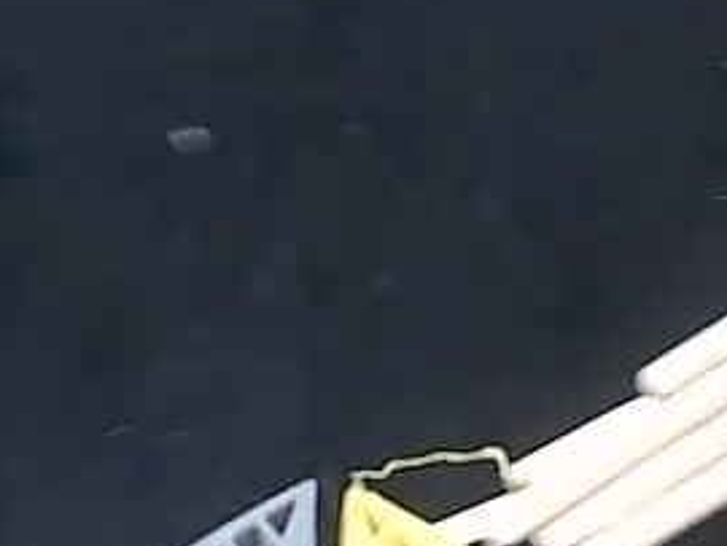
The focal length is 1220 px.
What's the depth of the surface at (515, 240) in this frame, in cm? 18.8 centimetres
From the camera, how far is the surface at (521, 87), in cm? 19.0 centimetres
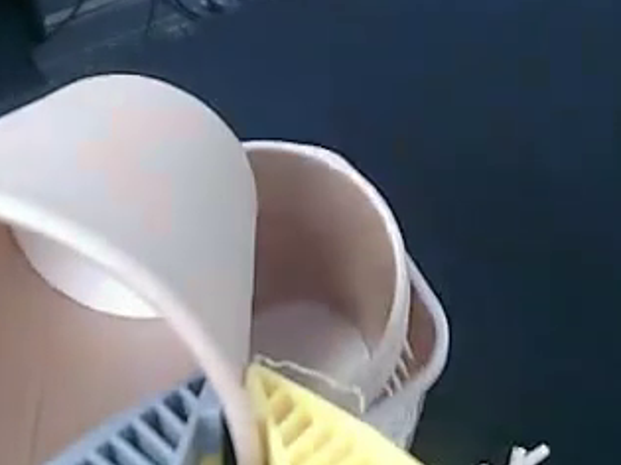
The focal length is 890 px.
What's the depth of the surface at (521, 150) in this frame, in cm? 42.5 centimetres
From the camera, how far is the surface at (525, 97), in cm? 44.0 centimetres
